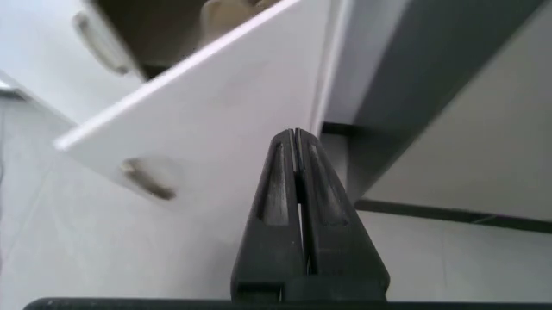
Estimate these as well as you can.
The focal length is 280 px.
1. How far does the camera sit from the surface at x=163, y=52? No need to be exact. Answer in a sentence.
The photo places the surface at x=163, y=52 at a depth of 54 centimeters.
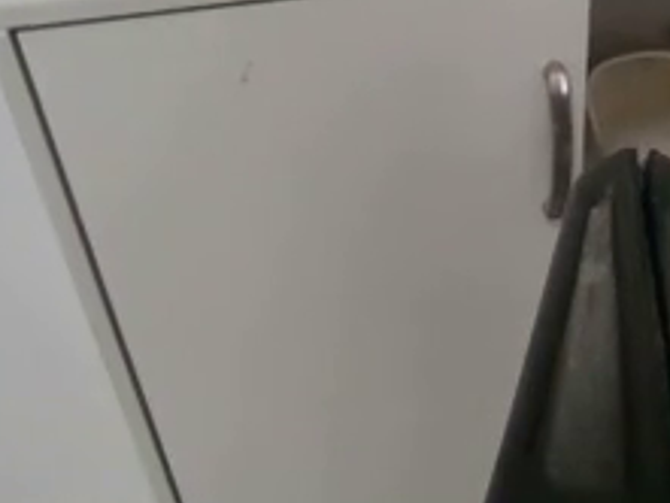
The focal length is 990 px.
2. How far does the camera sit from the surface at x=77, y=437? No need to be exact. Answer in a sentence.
The photo places the surface at x=77, y=437 at a depth of 93 centimeters.
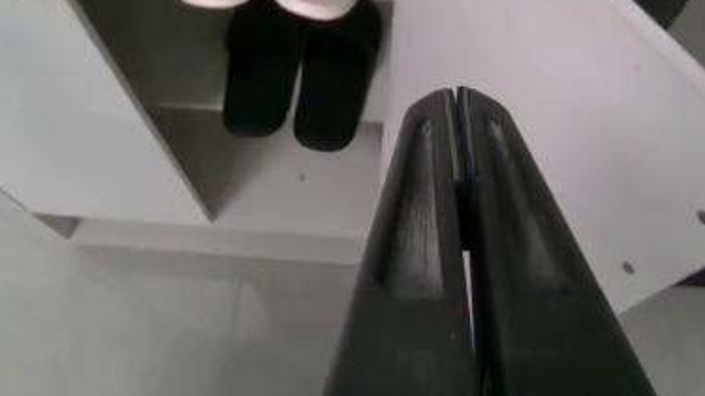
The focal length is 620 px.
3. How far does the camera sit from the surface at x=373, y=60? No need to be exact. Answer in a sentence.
The photo places the surface at x=373, y=60 at a depth of 77 centimeters.
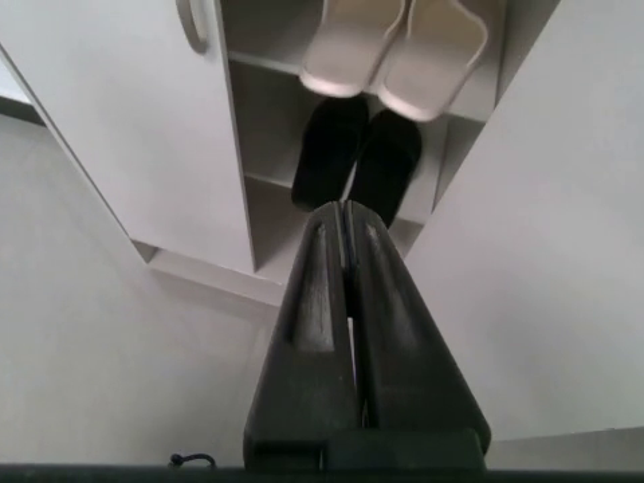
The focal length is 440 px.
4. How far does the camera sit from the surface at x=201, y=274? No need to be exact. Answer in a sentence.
The photo places the surface at x=201, y=274 at a depth of 109 centimeters.
